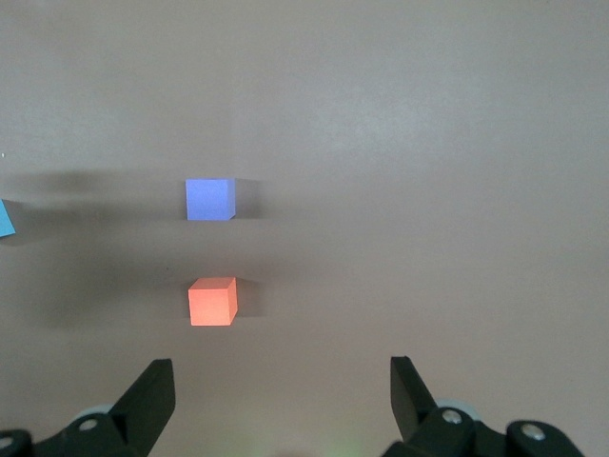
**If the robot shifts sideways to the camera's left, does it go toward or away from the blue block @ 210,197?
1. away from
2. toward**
2

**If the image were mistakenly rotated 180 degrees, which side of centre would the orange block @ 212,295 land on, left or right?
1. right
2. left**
1

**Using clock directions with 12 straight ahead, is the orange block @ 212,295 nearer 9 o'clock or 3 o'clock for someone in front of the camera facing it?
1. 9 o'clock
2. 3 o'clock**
2

